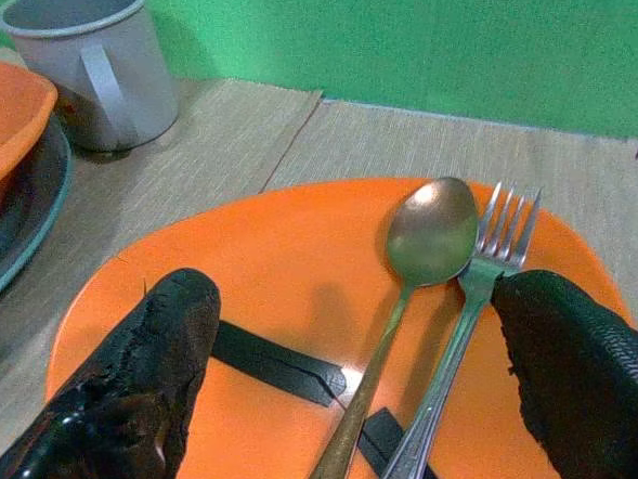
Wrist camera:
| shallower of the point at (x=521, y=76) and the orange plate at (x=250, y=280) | the orange plate at (x=250, y=280) |
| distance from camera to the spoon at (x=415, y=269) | 0.205 m |
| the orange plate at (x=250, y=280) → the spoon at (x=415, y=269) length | 0.079 m |
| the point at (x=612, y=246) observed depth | 0.232 m |
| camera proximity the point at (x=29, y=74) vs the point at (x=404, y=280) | the point at (x=404, y=280) |
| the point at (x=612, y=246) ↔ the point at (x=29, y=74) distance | 0.330 m |
